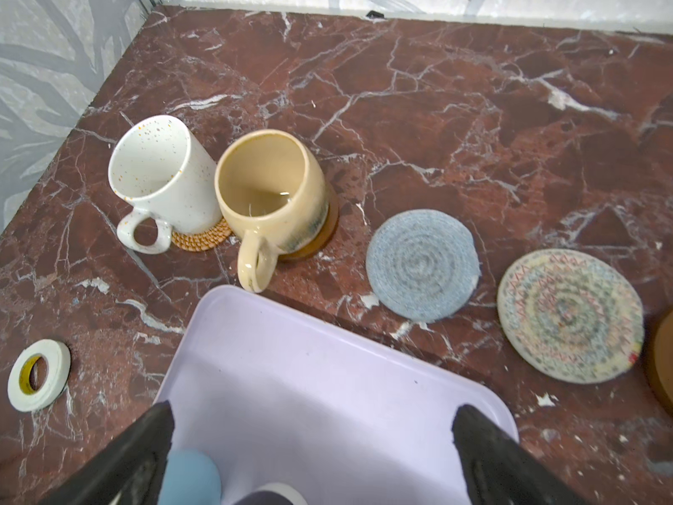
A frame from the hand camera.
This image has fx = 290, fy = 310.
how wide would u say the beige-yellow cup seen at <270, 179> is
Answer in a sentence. The estimated width of the beige-yellow cup seen at <270, 179> is 9.1 cm.
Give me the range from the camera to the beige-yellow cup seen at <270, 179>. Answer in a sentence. From the lens, the beige-yellow cup seen at <270, 179> is about 30.0 cm away.
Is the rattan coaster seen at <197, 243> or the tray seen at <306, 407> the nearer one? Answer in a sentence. Comparing how far the rattan coaster seen at <197, 243> and the tray seen at <306, 407> are from the camera, the nearer is the tray.
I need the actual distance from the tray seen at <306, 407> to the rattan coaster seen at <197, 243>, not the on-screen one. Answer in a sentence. The straight-line distance between the tray seen at <306, 407> and the rattan coaster seen at <197, 243> is 21.4 cm.
